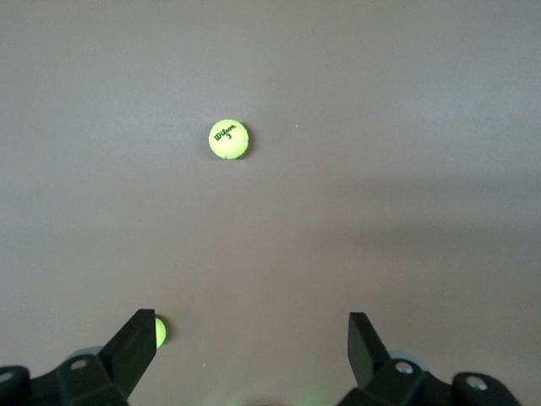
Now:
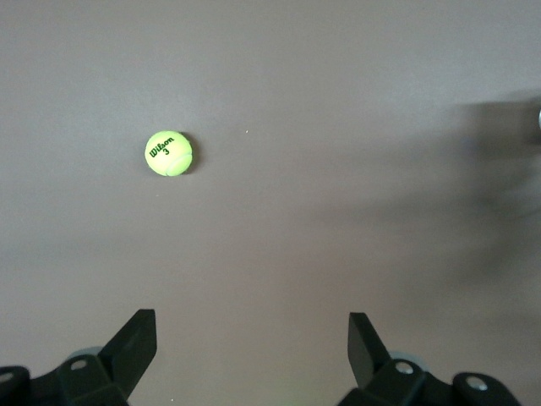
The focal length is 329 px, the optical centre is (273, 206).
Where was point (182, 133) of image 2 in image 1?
[241, 122]
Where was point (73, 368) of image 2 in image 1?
on the gripper
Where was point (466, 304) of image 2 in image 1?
[484, 297]
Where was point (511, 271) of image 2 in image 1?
[529, 270]
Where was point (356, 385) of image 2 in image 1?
on the gripper
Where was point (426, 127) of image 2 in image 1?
[456, 132]
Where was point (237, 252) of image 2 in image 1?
[278, 233]
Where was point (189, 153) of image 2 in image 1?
[246, 140]
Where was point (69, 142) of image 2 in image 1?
[142, 125]
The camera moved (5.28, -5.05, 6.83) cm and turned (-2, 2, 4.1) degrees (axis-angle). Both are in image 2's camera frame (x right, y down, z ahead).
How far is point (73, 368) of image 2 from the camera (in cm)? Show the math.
Same point in image 1: it moves with the camera, so can't triangulate
Estimated depth ≈ 10.5 cm
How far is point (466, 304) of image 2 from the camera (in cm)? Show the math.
Same point in image 1: (484, 297)
Lens distortion: small
With the camera's turn undone = (484, 297) rotated by (2, -2, -4.1) degrees = (472, 269)
Disparity in y = 269 − 304 = -35 px
Pixels from centre = 269 − 206 = 63 px
Depth = (focal length × move down − pixels from centre × move ahead) / disparity = (329 × (-5.05) − 63 × 6.83) / (-35) = (-1661.45 − 430.29) / (-35) = -2091.74 / (-35) = 59.8 cm
